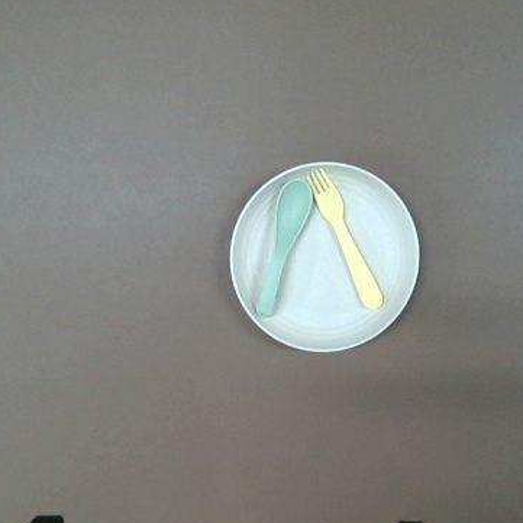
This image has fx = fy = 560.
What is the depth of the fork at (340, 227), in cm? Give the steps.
Actual span ≈ 15.8 cm
Edge pixels: (315, 171), (377, 307)
Span in the image = √((377 - 315)² + (307 - 171)²) = 149 px
Distance from the camera = focal length · actual span / span in the image = 560 · 15.8 / 149 = 59.4 cm
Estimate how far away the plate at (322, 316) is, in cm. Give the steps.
Actual span ≈ 20.0 cm
Edge pixels: (325, 162), (325, 351)
Span in the image = 351 - 162 = 189 px
Distance from the camera = focal length · actual span / span in the image = 560 · 20.0 / 189 = 59.3 cm
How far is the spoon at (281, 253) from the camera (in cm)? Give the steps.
Actual span ≈ 14.6 cm
Edge pixels: (266, 315), (300, 181)
Span in the image = √((300 - 266)² + (315 - 181)²) = 138 px
Distance from the camera = focal length · actual span / span in the image = 560 · 14.6 / 138 = 59.2 cm
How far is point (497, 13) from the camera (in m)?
0.566
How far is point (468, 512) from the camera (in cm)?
65.7
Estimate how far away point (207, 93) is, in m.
0.590
